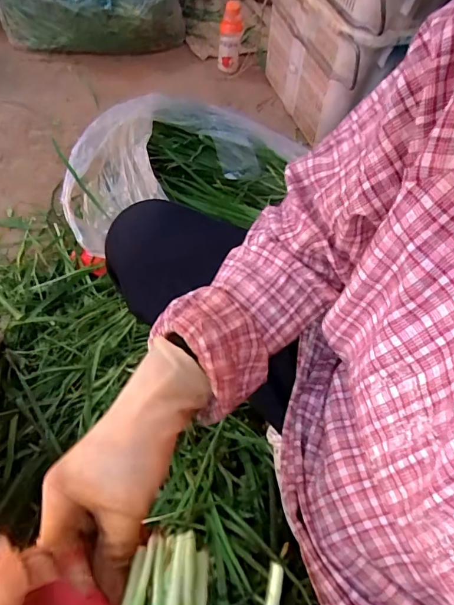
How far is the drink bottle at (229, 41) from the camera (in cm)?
127.2
